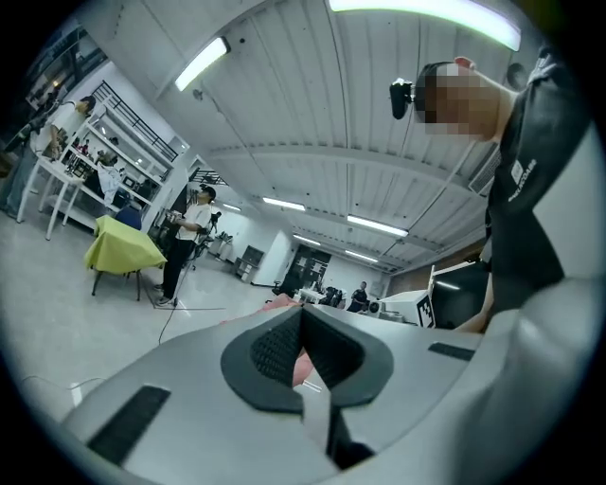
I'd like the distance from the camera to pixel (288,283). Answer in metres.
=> Roughly 4.05 metres from the viewpoint.
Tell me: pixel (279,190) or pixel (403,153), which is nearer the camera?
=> Pixel (403,153) is in front.
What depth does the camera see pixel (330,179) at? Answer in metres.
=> Estimated at 2.59 metres.
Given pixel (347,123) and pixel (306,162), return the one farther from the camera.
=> The more distant is pixel (306,162).
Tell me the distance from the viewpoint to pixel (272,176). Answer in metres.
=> Maybe 3.26 metres.
